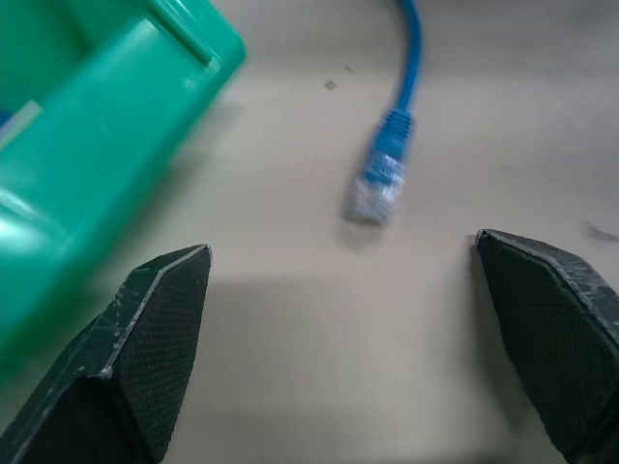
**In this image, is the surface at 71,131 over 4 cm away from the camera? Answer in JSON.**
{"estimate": true}

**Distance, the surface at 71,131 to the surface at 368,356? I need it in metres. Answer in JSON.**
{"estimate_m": 0.083}

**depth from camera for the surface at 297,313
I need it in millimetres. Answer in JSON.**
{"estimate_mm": 96}

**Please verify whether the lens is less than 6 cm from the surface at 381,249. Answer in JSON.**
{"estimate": false}

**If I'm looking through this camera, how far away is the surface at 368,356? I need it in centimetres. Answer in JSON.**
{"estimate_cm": 9.0}

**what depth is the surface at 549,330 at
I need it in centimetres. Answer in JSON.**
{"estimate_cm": 6.9}

